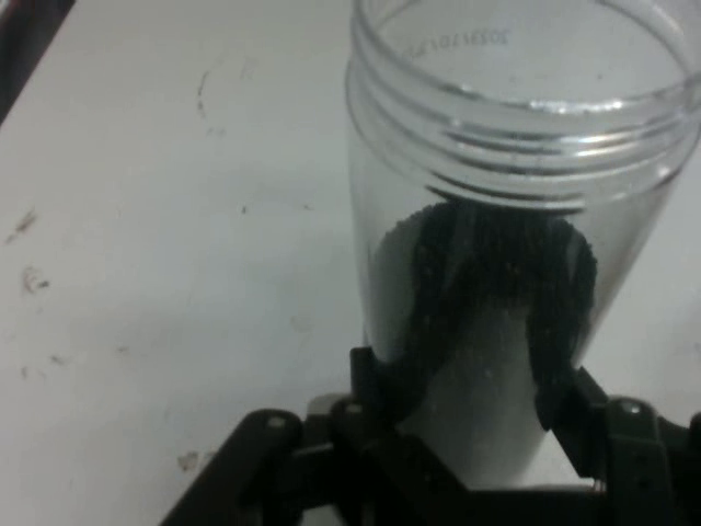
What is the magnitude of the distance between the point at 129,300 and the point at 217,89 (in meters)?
0.15

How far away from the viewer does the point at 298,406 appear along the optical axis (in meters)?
0.26

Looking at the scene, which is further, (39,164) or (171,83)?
(171,83)

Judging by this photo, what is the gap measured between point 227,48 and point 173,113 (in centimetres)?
6.3

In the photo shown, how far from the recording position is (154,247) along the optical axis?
309 millimetres

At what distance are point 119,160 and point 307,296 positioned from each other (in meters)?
0.13

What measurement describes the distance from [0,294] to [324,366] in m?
0.15

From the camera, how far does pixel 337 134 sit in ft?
1.16

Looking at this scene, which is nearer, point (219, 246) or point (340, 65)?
point (219, 246)

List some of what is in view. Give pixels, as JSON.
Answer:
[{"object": "jar", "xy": [514, 144]}]

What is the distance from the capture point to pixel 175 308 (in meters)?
0.29

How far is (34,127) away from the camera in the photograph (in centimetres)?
36.4

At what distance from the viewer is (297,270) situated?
29.8cm

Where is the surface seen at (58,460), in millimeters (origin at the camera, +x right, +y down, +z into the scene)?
(-107, 73, 246)

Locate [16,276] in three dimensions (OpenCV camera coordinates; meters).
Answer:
(-0.150, 0.006, 0.301)

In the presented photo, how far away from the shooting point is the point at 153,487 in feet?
0.78

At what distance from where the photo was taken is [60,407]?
26.0 cm
